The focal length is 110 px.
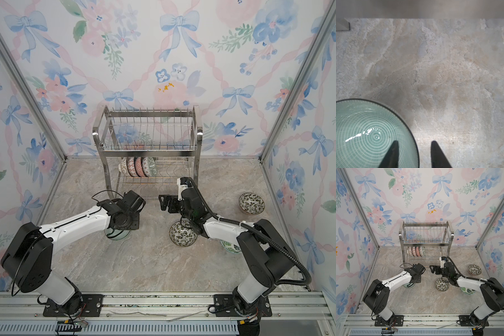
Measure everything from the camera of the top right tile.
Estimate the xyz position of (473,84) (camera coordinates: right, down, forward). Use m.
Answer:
(0.076, 0.001, 0.156)

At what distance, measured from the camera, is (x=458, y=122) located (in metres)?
0.16

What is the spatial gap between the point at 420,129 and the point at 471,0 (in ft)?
0.48

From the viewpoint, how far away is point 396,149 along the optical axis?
80 mm

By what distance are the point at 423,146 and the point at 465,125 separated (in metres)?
0.07

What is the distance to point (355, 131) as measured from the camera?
141 mm

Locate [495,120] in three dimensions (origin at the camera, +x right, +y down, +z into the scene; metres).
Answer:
(0.110, 0.049, 0.161)

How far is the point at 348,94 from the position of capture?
0.15 m

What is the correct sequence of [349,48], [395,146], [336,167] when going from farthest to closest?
[349,48], [336,167], [395,146]

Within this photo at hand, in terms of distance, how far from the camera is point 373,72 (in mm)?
149

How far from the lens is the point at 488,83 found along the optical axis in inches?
6.19

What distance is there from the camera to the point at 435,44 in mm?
150

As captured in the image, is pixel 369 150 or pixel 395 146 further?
pixel 369 150

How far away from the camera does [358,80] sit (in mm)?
148

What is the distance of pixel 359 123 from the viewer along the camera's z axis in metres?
0.14

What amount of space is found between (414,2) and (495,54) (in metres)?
0.13

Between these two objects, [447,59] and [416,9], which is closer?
[416,9]

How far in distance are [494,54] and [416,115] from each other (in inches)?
5.34

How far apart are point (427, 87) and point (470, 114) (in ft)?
0.24

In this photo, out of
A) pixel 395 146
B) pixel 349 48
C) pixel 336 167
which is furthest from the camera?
pixel 349 48

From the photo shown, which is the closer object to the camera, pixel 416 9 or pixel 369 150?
pixel 416 9

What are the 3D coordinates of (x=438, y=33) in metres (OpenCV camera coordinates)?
(0.025, -0.065, 0.149)

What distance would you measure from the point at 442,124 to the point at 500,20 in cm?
15.7
